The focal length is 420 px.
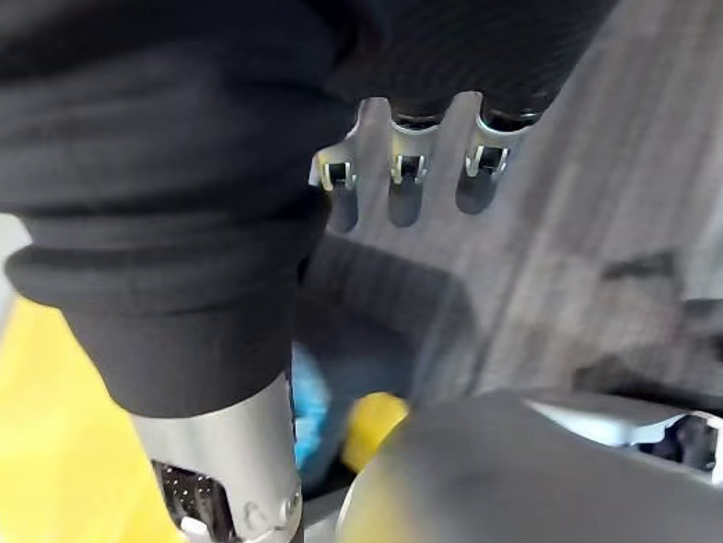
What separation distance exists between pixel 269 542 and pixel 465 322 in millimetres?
533

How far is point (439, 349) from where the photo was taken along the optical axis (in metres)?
0.586

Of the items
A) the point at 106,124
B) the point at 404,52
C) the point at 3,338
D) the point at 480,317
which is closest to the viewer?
the point at 106,124

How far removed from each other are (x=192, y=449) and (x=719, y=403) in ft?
1.793

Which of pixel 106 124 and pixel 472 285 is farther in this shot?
pixel 472 285

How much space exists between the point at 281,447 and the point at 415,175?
119 millimetres

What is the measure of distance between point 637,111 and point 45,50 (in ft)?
2.153

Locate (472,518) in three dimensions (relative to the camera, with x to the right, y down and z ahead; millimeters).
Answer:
(45, 99, 162)

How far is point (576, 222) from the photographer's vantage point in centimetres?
55.0

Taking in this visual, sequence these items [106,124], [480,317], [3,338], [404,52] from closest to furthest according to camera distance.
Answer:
1. [106,124]
2. [404,52]
3. [3,338]
4. [480,317]

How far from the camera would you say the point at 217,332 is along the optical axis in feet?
0.182

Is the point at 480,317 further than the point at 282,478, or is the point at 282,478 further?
the point at 480,317

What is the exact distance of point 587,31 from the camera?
2.82 inches

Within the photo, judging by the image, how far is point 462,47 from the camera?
6.8cm

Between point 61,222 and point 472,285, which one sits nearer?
point 61,222

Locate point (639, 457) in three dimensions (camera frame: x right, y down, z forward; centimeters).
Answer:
(13.2, 8.8, 19.6)

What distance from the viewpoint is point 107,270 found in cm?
4.8

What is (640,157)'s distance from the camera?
0.532 metres

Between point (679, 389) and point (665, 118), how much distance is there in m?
0.320

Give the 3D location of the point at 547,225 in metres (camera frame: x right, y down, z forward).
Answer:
(0.248, -0.060, 0.570)

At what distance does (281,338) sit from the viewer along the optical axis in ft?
0.210

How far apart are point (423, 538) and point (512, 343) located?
0.424 m

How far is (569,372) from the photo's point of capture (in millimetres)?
507
